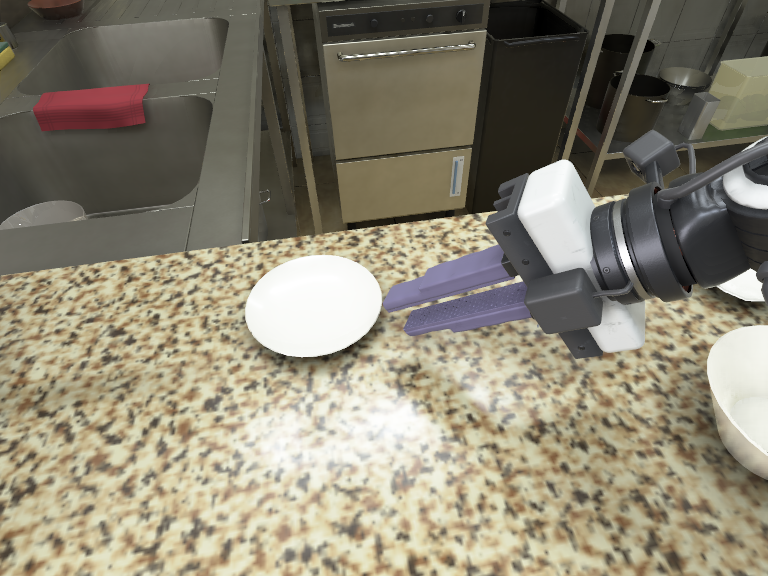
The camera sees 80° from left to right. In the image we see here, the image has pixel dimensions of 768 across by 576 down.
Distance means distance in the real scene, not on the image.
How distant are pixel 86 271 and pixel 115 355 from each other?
0.143 metres

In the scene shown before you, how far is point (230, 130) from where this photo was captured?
78.9 centimetres

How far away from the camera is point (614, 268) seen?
259 mm

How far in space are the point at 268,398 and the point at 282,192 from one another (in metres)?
1.400

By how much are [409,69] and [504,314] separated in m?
1.362

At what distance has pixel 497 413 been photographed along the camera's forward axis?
38.7 centimetres

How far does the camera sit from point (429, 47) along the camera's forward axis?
1422 mm

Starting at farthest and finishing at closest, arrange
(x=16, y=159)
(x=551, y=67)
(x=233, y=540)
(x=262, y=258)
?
(x=551, y=67) > (x=16, y=159) > (x=262, y=258) > (x=233, y=540)

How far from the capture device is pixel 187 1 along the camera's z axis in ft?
4.421

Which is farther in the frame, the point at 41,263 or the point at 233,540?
the point at 41,263

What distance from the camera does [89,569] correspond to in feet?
1.031

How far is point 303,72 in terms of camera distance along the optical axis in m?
2.142

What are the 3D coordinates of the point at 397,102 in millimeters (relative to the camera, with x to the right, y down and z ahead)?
(46, -631, 1562)

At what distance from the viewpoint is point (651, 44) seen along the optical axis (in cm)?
211.8

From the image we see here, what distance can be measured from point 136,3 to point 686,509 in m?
1.706

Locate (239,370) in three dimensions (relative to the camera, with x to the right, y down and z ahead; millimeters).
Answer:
(-133, 76, 423)

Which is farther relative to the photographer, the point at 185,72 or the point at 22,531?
the point at 185,72

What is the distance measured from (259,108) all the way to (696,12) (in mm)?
2454

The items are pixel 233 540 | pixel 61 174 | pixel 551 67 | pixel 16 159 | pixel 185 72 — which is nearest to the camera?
pixel 233 540

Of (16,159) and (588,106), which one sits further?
(588,106)

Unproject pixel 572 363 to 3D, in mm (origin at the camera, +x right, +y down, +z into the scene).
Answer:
(172, 69, 419)

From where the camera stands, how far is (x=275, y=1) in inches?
52.41

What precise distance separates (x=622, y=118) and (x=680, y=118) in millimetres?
424
